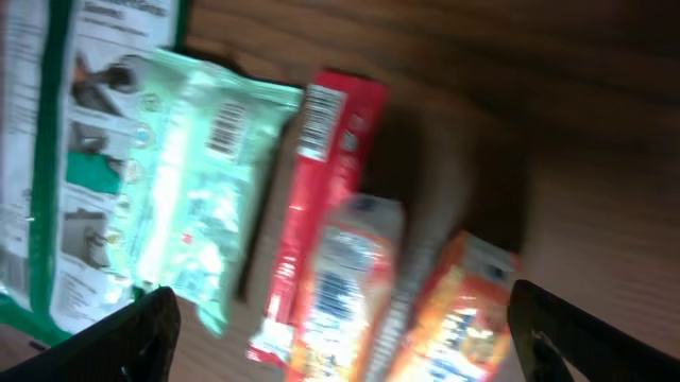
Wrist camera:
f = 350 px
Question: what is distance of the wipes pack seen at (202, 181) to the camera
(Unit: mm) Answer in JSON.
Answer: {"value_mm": 164}

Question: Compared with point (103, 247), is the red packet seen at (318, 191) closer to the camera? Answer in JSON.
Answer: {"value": true}

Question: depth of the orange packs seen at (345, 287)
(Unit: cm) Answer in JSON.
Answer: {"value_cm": 11.5}

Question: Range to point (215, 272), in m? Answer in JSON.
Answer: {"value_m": 0.170}

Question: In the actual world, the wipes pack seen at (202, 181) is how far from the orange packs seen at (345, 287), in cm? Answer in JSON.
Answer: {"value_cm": 9.1}

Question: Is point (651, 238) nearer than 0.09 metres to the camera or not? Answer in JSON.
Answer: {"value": false}

